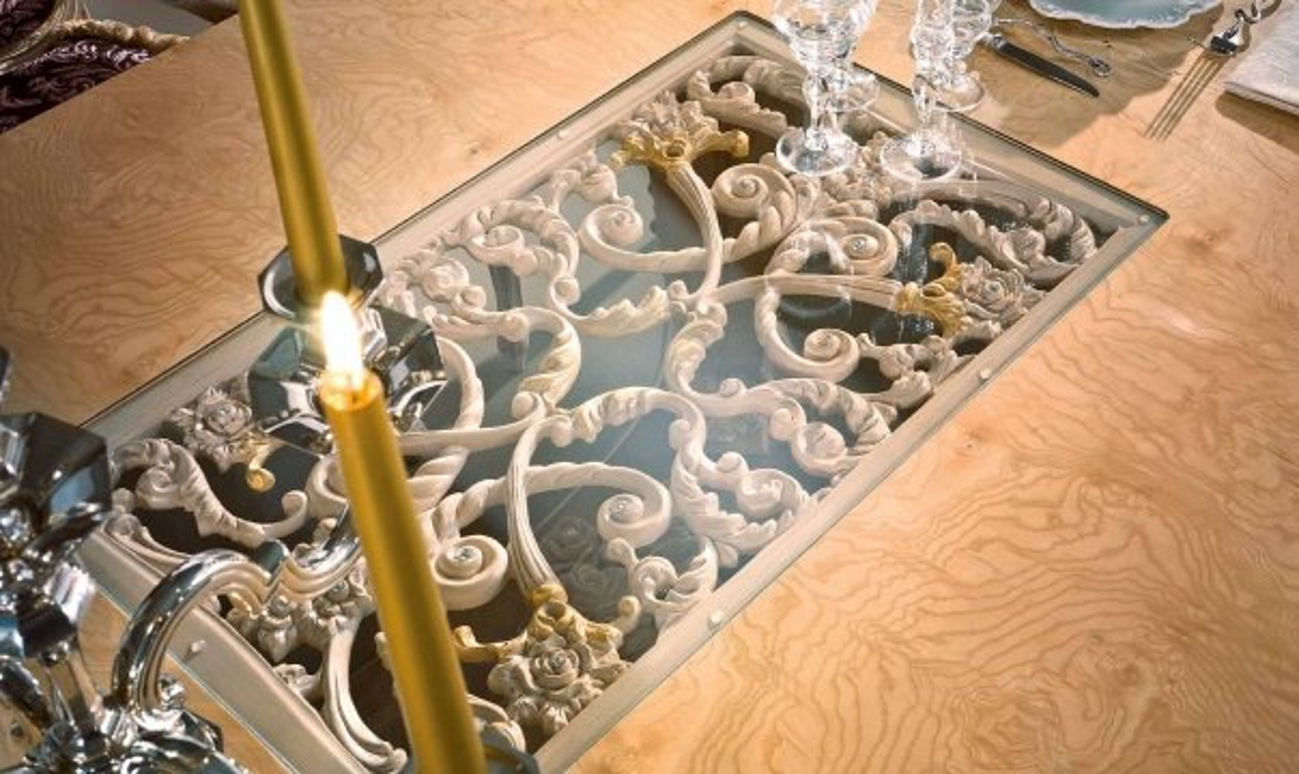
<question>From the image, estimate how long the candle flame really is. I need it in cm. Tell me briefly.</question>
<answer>My estimate is 4 centimetres.</answer>
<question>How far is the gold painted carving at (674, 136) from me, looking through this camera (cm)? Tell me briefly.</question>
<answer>About 177 centimetres from the camera.</answer>
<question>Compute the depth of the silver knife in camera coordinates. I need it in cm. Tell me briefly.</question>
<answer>Close to 183 centimetres.</answer>
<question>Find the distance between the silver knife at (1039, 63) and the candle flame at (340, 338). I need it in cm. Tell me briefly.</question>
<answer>My estimate is 101 centimetres.</answer>
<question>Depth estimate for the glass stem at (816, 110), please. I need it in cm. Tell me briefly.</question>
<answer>Approximately 177 centimetres.</answer>
